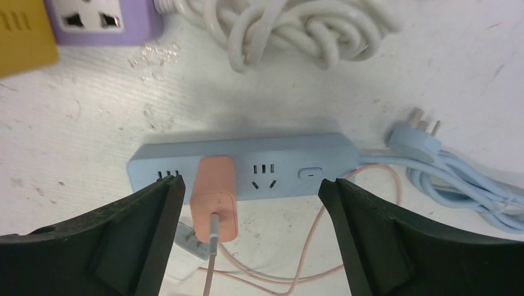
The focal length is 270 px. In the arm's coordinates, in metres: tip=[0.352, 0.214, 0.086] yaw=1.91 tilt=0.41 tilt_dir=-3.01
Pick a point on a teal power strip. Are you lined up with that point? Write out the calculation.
Teal power strip: pixel (282, 164)
Going straight down, the gripper lands at: (247, 128)
Gap right in the image ≈ 0.025 m
Gap up in the image ≈ -0.019 m
Image right, in the arm's axes = (cos(yaw), sin(yaw)) = (cos(1.91), sin(1.91)) = (-0.333, 0.943)
Image up, in the arm's axes = (-sin(yaw), cos(yaw)) = (-0.943, -0.333)
Move = gap right · image right + gap up · image up = 0.025 · (-0.333, 0.943) + (-0.019) · (-0.943, -0.333) = (0.010, 0.030) m
New position = tip + move = (0.352, 0.214) + (0.010, 0.030) = (0.362, 0.244) m
Length of the move = √(0.010² + 0.030²) = 0.032 m
Lined up (within 0.02 m)? 0.032 ≥ 0.02, so no
